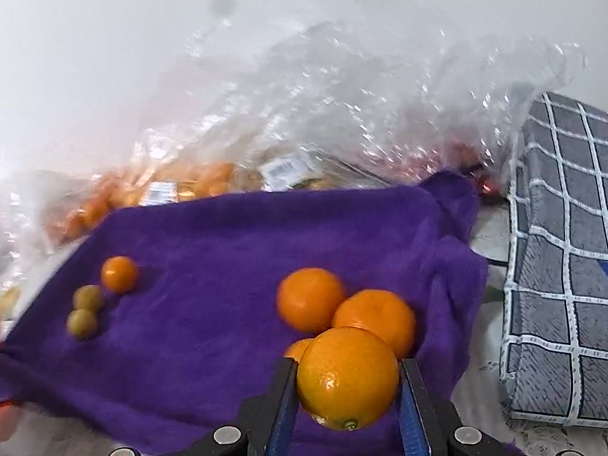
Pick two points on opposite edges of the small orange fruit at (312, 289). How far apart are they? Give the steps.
Actual size: about 3.8 cm
Edge pixels: (294, 327), (323, 269)
Size in the image = sqrt((323 - 294)^2 + (327 - 269)^2) = 65 px
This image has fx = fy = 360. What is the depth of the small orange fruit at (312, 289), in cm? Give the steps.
Distance from the camera = focal length * actual size / size in the image = 360 * 3.8 / 65 = 21.0 cm
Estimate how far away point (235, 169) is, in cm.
35.4
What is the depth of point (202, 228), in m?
0.304
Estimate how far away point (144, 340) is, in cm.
22.0
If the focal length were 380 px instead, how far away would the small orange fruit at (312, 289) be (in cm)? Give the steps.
Distance from the camera = focal length * actual size / size in the image = 380 * 3.8 / 65 = 22.2 cm
